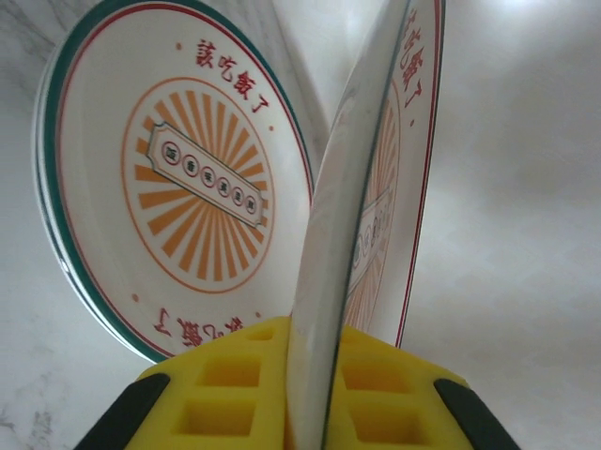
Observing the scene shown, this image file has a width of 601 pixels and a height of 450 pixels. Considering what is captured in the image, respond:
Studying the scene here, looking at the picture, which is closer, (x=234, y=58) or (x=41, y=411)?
(x=41, y=411)

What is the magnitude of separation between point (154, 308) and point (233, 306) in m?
0.061

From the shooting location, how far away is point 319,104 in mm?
366

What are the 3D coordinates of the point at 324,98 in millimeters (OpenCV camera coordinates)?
(25, -123, 361)

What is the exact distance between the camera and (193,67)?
8.15 inches

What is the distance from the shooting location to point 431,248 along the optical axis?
411 millimetres

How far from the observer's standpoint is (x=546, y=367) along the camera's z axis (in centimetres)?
44.3

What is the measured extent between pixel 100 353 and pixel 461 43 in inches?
12.90

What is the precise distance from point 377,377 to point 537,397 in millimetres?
541

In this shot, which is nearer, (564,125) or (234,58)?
(234,58)

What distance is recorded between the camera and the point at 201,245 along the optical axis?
0.203m

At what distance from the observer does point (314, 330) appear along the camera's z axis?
58mm

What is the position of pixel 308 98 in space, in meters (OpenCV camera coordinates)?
(0.009, -0.124, 0.367)

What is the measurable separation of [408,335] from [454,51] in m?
0.357

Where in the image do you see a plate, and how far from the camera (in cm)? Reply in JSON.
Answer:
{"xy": [331, 263], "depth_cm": 5.7}

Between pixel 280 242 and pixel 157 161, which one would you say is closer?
pixel 157 161

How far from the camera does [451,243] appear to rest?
1.305 ft

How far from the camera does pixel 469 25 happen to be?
287 mm
